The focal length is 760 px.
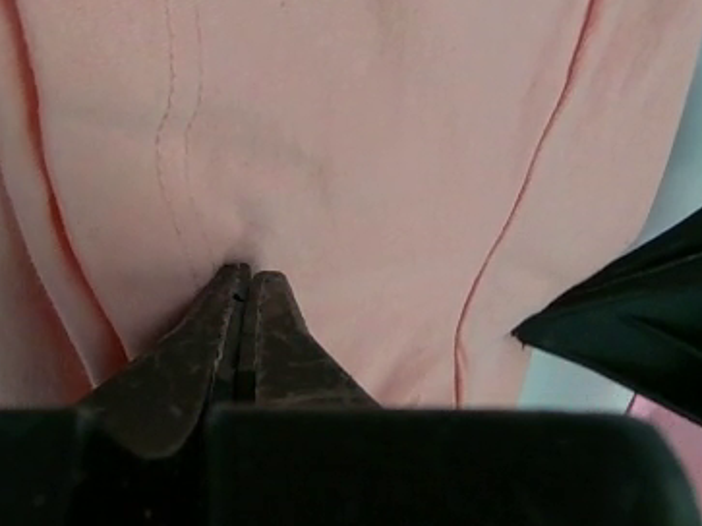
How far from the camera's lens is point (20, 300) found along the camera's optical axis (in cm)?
11.4

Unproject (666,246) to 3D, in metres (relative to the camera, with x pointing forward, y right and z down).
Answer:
(0.278, 0.110, -0.006)

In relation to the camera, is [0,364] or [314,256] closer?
[0,364]

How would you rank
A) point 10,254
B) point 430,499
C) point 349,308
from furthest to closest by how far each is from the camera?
point 349,308 → point 10,254 → point 430,499

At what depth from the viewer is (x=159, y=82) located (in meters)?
0.11

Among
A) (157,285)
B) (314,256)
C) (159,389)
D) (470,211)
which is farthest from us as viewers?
(470,211)

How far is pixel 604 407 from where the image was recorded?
48.4 cm

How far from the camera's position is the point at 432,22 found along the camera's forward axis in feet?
0.52

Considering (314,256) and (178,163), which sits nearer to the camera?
(178,163)

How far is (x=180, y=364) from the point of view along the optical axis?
9.4 cm

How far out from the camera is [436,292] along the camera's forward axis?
0.23 meters

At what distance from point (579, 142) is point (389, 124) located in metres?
0.10

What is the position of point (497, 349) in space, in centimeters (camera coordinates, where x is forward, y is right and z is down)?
(28.2, 5.2, 3.0)

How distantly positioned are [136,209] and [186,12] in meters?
0.03

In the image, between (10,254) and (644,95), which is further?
(644,95)

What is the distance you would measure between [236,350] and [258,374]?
0.47 inches

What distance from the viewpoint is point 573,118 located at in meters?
0.23

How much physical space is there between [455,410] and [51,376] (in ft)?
0.35

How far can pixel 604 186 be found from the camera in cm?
26.7

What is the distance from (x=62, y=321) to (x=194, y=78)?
0.04 m

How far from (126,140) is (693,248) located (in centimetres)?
22.4

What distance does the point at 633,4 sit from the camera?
0.22m

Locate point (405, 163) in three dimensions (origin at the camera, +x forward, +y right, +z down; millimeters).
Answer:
(178, 12, -23)
